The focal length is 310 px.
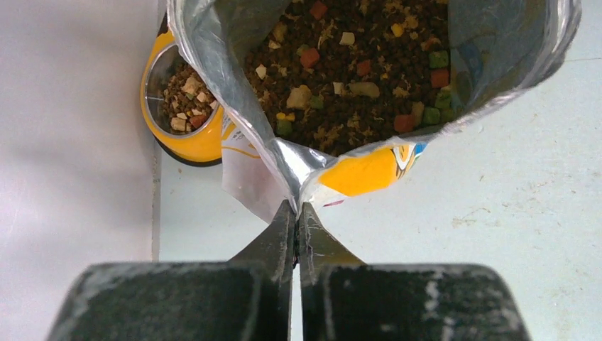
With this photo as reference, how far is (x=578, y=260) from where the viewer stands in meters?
0.309

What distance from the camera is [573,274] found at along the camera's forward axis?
0.310m

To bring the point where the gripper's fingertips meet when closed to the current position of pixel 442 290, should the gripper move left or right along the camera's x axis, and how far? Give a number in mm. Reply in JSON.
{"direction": "right", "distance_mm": 17}

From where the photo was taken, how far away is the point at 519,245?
0.327 metres

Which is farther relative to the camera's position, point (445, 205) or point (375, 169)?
point (445, 205)

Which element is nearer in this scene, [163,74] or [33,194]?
[33,194]

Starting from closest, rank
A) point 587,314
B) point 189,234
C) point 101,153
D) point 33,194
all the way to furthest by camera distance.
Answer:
point 587,314 → point 33,194 → point 101,153 → point 189,234

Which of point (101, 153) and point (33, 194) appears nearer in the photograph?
point (33, 194)

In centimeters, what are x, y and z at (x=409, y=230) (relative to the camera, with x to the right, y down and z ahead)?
(12.7, 7.1, 36.5)

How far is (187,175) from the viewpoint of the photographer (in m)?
0.481

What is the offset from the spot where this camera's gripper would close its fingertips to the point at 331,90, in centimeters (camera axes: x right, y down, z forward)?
(2.7, -8.7, 11.4)

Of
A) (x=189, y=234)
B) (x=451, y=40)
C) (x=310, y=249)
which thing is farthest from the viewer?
(x=189, y=234)

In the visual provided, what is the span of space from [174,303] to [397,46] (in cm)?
25.7

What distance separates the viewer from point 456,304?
1.24 inches

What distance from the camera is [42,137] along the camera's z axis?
1.179 ft

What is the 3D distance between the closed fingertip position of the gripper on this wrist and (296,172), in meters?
0.025

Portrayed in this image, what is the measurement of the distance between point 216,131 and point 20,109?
0.702 ft

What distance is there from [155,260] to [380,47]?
48.5 cm

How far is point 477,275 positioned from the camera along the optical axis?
0.034 metres

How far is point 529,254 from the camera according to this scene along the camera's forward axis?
323mm

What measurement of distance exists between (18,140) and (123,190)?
14.4cm

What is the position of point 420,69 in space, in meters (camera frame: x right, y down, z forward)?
(0.092, -0.080, 0.237)

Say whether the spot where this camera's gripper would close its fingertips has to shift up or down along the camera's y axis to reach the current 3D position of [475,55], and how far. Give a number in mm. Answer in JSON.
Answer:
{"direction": "up", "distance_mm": 89}

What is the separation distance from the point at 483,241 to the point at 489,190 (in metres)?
0.057

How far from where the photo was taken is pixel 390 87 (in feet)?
0.808

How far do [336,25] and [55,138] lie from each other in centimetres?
36.2

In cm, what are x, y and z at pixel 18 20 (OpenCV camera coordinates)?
(-31.6, -16.8, 33.7)
